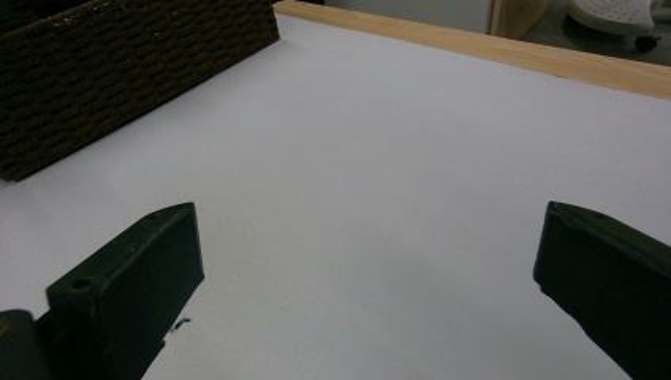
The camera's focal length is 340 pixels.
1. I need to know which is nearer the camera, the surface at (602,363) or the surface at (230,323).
surface at (602,363)
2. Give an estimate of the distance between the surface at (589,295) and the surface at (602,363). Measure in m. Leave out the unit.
0.133
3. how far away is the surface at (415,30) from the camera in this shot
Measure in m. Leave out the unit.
0.495
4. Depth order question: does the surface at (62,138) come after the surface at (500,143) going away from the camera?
yes
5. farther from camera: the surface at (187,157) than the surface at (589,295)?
yes
